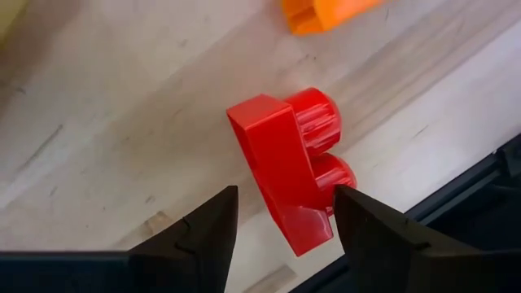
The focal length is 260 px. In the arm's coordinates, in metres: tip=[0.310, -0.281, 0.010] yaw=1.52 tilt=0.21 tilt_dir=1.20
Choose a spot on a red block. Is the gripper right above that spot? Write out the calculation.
Red block: pixel (290, 163)
Where the gripper would land: (287, 195)
Gap right in the image ≈ -0.002 m
Gap up in the image ≈ 0.019 m
Image right, in the arm's axes = (cos(yaw), sin(yaw)) = (cos(1.52), sin(1.52)) = (0.051, 0.999)
Image up, in the arm's axes = (-sin(yaw), cos(yaw)) = (-0.999, 0.051)
Move = gap right × image right + gap up × image up = -0.002 × (0.051, 0.999) + 0.019 × (-0.999, 0.051) = (-0.019, -0.001) m
New position = tip + move = (0.310, -0.281) + (-0.019, -0.001) = (0.291, -0.282) m
Length of the move = √((-0.019)² + (-0.001)²) = 0.019 m
Lined up (within 0.02 m)? 0.019 < 0.02, so yes
